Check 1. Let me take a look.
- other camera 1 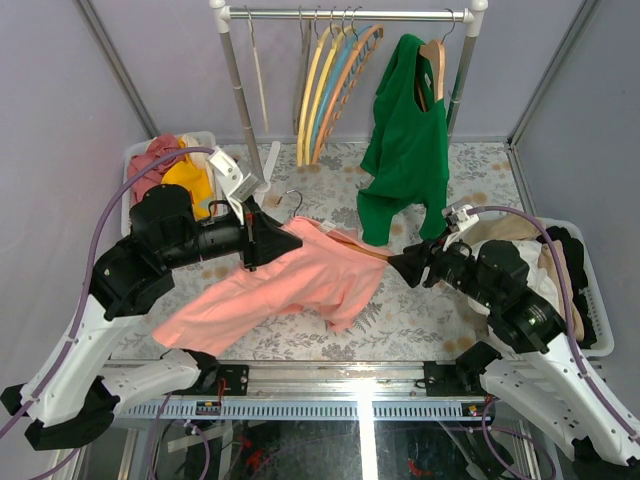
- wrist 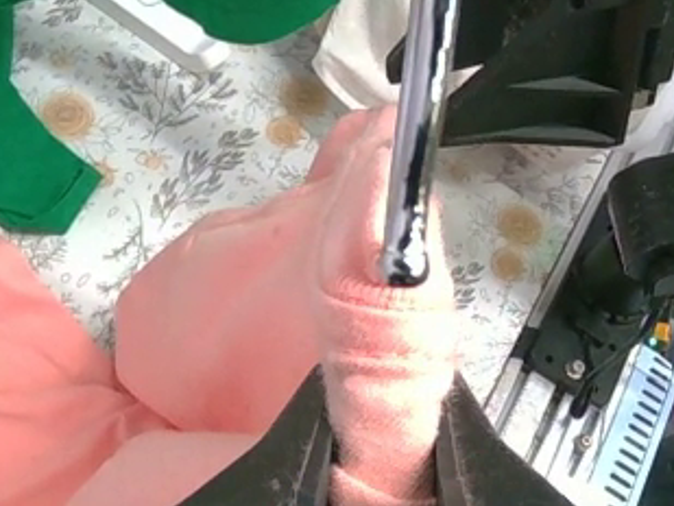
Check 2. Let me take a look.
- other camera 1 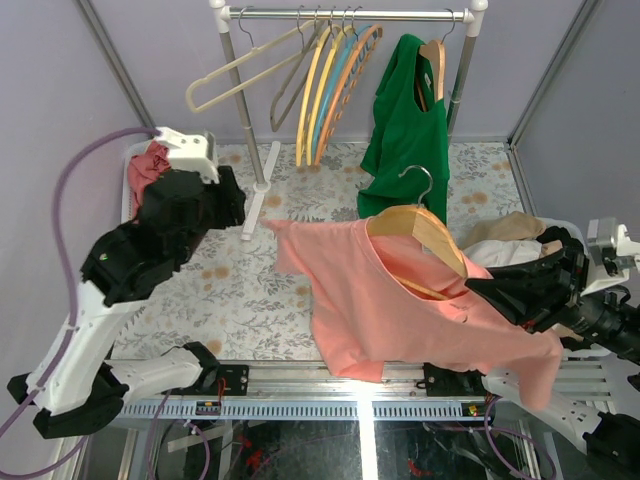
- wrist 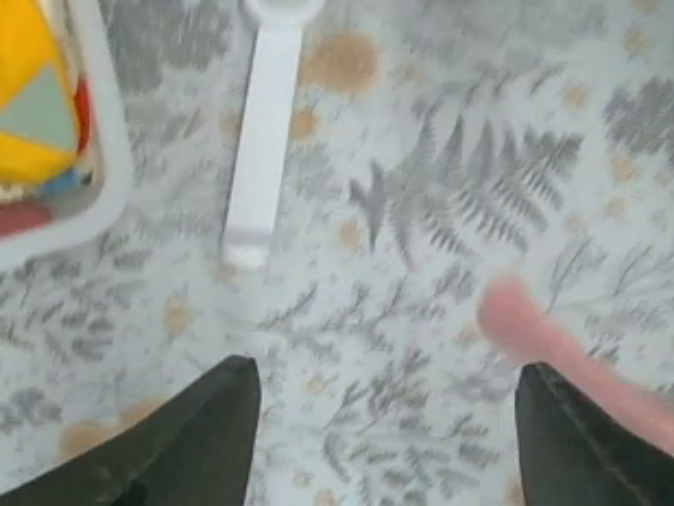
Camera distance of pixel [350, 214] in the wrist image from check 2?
about 21.1in
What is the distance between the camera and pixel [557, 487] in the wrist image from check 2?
about 4.4in
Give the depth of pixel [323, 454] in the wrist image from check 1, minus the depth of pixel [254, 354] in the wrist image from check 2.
-16.1in
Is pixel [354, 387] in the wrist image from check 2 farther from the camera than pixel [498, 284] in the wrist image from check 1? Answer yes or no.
no
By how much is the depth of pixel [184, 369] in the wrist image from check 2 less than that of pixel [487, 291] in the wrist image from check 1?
5.5in
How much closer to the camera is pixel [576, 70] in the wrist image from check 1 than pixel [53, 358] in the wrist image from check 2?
7.3in
